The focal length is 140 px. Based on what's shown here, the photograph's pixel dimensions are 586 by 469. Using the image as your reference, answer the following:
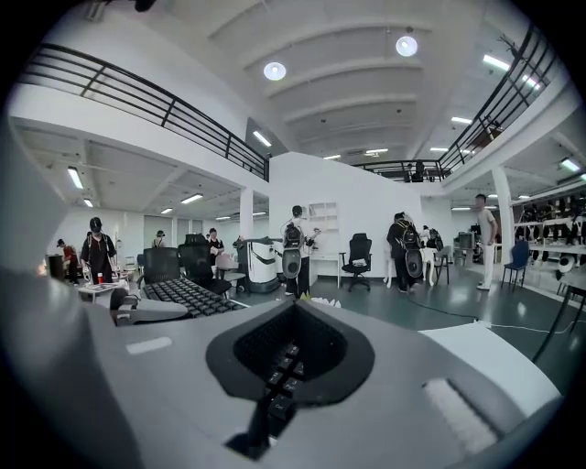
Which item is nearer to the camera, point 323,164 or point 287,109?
point 323,164

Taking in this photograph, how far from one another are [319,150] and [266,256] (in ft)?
20.541

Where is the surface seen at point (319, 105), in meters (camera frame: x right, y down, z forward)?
(0.835, -4.573, 3.914)

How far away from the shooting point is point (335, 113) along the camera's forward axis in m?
4.135

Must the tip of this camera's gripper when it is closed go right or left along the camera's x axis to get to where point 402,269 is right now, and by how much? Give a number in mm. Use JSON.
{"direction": "right", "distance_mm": 1751}

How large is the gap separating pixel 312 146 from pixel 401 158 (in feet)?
14.264

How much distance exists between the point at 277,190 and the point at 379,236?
277.5 centimetres

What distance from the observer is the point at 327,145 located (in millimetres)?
5943

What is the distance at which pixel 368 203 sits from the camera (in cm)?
280.7

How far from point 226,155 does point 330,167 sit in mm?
2429

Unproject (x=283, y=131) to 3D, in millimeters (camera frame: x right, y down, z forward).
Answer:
(-484, -3909, 4636)

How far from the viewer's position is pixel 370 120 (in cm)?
414.4

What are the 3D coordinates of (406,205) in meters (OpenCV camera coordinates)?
(2.424, -0.588, 2.516)

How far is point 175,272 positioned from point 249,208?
2.083 metres

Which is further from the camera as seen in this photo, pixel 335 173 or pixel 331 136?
pixel 331 136

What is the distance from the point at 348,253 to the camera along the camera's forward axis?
2918mm

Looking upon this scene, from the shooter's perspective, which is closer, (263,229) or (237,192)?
(237,192)

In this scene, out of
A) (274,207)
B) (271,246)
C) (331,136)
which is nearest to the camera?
(271,246)

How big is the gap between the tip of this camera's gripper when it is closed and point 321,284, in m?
2.940

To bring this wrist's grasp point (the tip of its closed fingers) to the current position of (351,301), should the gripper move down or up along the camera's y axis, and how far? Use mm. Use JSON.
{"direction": "down", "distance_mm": 1026}

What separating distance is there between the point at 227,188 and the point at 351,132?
544.5 centimetres

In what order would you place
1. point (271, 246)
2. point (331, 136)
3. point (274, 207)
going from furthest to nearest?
point (331, 136) > point (274, 207) > point (271, 246)

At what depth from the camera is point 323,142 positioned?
578.1cm

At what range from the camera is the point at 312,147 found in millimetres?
6224

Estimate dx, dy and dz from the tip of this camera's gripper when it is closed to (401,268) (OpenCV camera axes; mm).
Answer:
(1736, 542, 1799)

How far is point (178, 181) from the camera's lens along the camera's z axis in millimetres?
2584

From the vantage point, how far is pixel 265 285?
236.2cm
